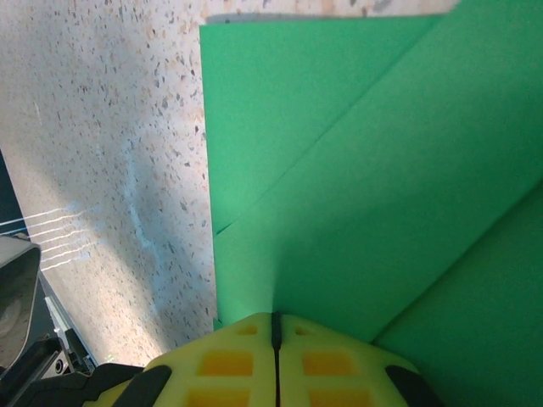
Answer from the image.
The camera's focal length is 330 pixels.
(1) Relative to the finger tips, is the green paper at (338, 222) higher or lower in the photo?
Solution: higher
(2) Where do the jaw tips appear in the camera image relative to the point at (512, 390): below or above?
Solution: above
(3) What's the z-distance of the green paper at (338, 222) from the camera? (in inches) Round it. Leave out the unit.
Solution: 3
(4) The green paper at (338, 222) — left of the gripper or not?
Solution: no
